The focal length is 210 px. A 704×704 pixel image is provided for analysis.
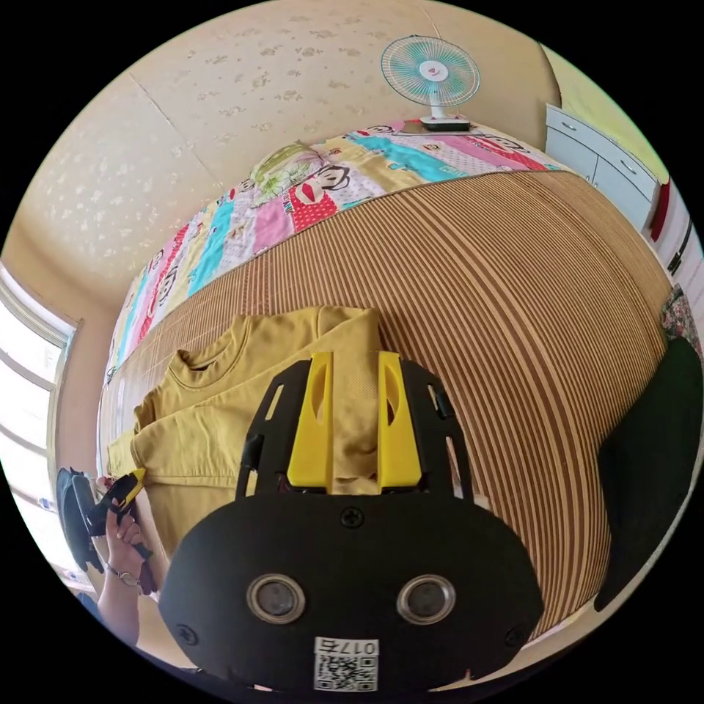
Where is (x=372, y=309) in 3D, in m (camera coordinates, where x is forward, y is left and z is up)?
(0.241, -0.026, 0.059)

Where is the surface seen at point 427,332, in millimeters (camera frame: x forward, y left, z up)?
(235, -93, 31)

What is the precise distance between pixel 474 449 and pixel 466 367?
3.53 inches

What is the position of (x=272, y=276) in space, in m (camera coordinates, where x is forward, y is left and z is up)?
(0.358, 0.149, 0.155)

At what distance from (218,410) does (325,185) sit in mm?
597

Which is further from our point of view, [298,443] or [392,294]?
[392,294]

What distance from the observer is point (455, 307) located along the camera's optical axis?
0.235 m

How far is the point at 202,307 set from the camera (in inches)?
15.78

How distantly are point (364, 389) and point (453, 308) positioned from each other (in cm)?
15.2

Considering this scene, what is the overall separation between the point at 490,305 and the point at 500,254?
0.103 meters

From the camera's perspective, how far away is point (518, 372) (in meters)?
0.189

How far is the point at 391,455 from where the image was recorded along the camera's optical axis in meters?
0.066

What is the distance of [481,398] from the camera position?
0.195 metres

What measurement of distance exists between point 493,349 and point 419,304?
0.106m

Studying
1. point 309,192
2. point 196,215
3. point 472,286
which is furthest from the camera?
point 196,215

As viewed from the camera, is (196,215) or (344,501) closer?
(344,501)

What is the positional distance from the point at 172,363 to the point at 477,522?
18.96 inches

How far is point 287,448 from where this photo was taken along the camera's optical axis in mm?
68

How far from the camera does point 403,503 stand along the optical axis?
4.7 centimetres

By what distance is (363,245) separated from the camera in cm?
31.6

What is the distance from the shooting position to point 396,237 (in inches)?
11.84

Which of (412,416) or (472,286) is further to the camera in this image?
(472,286)

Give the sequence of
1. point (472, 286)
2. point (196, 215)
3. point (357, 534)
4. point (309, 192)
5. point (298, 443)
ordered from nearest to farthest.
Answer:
point (357, 534), point (298, 443), point (472, 286), point (309, 192), point (196, 215)
